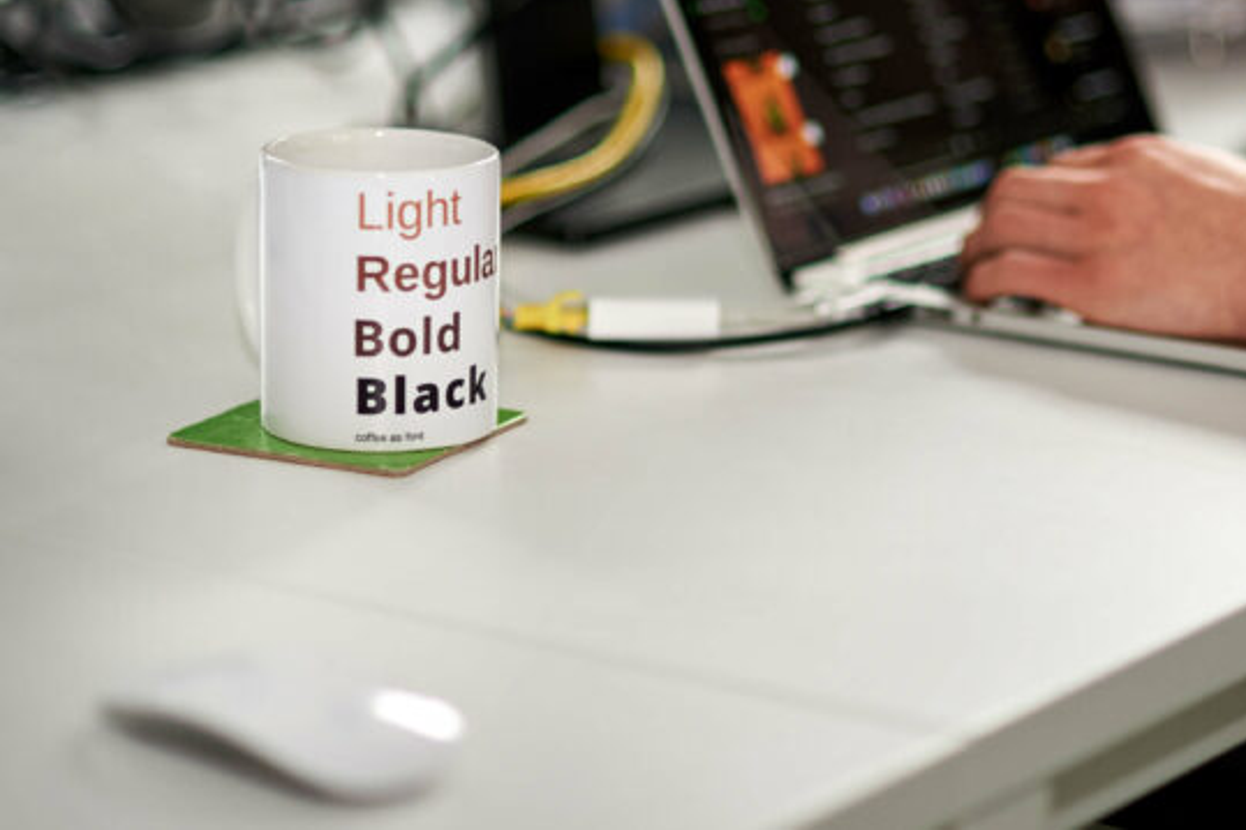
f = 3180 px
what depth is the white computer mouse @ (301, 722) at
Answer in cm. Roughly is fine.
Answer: 85 centimeters
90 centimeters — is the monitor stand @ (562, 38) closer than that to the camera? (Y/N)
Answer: N
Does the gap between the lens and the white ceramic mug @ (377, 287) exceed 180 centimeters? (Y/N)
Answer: N
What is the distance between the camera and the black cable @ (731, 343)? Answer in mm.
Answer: 1165 millimeters
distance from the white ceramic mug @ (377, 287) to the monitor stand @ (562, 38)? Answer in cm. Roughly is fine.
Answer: 40 centimeters
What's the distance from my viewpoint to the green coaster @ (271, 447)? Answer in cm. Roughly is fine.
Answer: 105 centimeters
